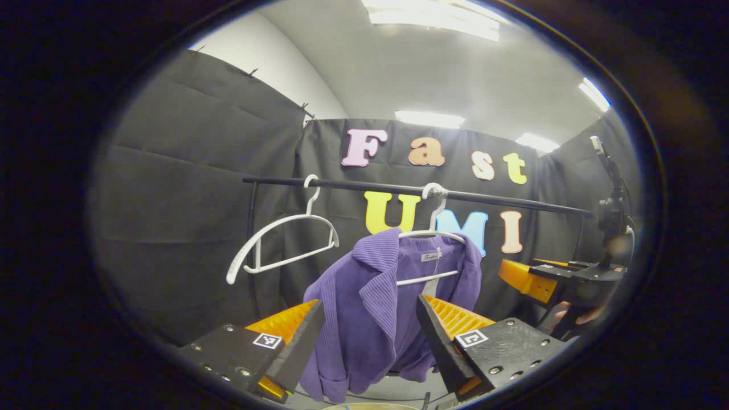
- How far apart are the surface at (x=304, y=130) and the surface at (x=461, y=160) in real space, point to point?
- About 115.6 centimetres.
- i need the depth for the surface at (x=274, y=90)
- About 87.2 centimetres.
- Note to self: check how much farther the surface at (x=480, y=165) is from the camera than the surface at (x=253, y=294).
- About 58.8 centimetres.
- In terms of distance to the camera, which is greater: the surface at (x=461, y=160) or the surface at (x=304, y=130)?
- The surface at (x=304, y=130).
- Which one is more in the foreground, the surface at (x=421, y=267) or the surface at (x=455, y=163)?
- The surface at (x=421, y=267).
